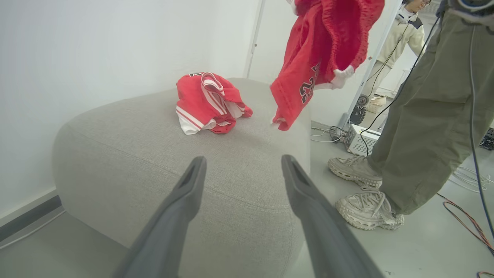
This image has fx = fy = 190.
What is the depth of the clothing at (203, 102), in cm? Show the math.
Real size ~ 14.1 cm
Edge pixels: (177, 104), (242, 101)
Size in the image = sqrt((242 - 177)**2 + (104 - 101)**2) = 65 px
Distance from the camera = focal length * real size / size in the image = 190 * 14.1 / 65 = 41.2 cm
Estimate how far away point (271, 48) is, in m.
1.629
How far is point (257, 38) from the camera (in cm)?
163.6
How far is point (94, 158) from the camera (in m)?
0.343
